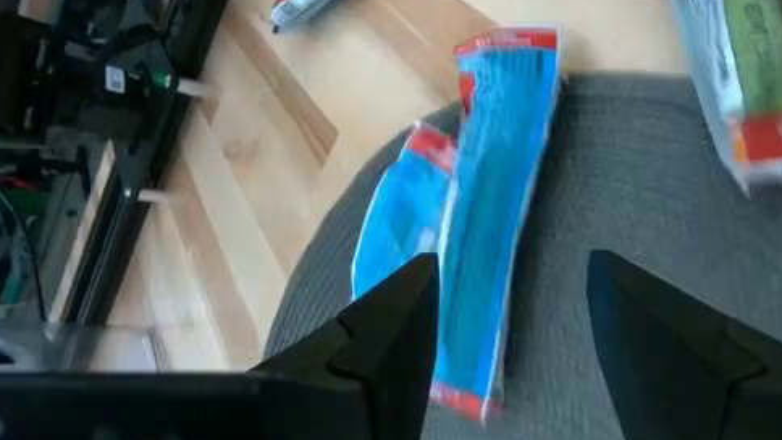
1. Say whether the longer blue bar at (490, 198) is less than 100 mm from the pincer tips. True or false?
True
